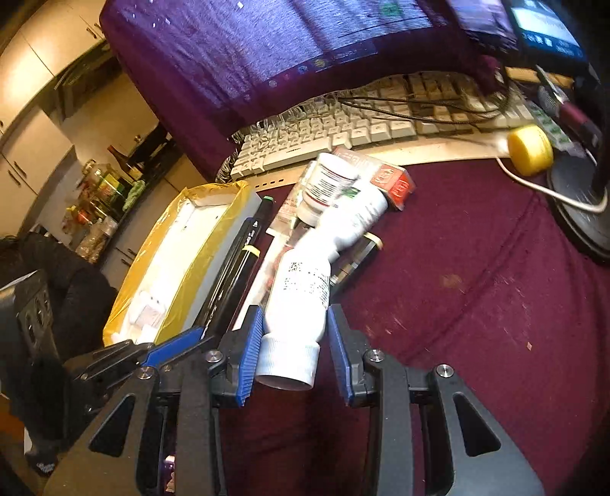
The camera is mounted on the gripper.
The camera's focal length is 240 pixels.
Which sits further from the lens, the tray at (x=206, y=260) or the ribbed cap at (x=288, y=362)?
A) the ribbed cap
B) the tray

B

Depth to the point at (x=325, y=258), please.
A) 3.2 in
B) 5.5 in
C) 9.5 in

B

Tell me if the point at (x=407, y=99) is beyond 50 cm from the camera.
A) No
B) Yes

A

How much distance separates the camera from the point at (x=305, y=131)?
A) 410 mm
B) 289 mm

B

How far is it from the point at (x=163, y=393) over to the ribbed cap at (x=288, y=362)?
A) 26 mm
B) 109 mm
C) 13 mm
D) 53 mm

D

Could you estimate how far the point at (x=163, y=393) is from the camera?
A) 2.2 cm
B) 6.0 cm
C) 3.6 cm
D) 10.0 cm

B

